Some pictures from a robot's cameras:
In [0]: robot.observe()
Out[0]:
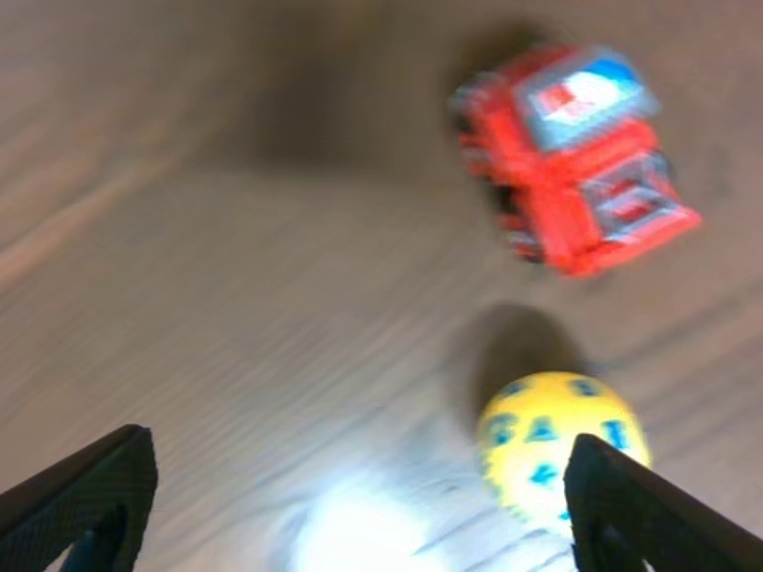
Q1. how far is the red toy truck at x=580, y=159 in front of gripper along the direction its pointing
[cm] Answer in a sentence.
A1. The approach-axis offset between the TCP and the red toy truck at x=580, y=159 is 12.3 cm.

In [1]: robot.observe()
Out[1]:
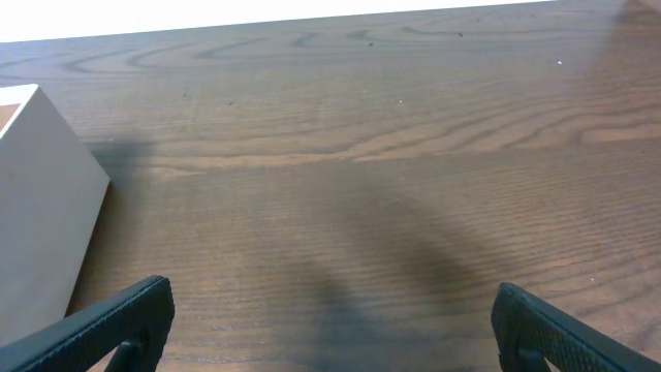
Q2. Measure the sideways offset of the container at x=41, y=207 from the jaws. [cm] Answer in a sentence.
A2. For the fingers to line up with the container at x=41, y=207, the hand should shift 18.3 cm left.

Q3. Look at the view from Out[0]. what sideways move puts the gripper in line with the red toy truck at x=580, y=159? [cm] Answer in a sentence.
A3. I need to move sideways to line up with the red toy truck at x=580, y=159, and the move is 8.5 cm right.

